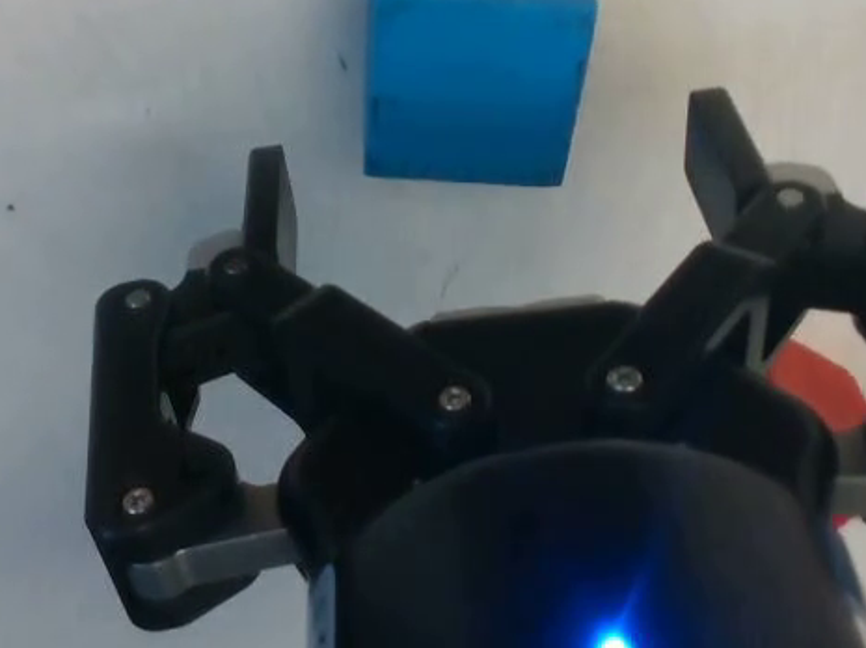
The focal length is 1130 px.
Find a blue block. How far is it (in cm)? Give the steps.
Pixel: (479, 51)
Edge pixels: (366, 46), (590, 57)
Span in pixels = sqrt((590 - 366)^2 + (57 - 46)^2) = 224 px
Actual span ≈ 5.1 cm
Depth = focal length * actual span / span in pixels = 1130 * 5.1 / 224 = 25.7 cm
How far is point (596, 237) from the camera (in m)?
0.350
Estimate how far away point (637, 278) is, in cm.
35.9
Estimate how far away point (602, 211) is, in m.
0.344
